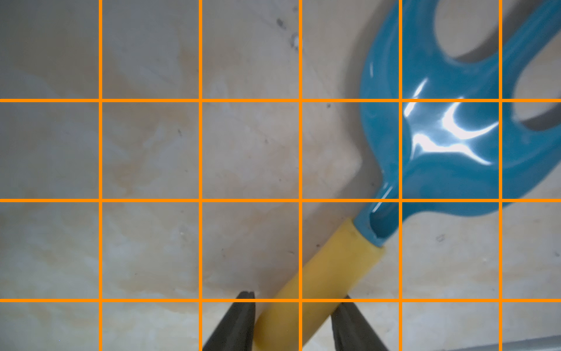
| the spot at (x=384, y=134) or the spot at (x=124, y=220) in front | the spot at (x=384, y=134) |
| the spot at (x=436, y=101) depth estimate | 60 millimeters |
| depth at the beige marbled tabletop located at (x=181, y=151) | 75 millimeters |
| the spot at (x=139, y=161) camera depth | 77 millimeters |
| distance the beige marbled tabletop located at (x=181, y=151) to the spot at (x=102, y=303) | 105 millimeters |
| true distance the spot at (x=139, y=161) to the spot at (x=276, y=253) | 67 millimeters |
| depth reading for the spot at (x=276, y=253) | 89 millimeters |
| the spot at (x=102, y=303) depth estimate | 111 millimeters |
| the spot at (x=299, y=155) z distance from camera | 72 millimeters |
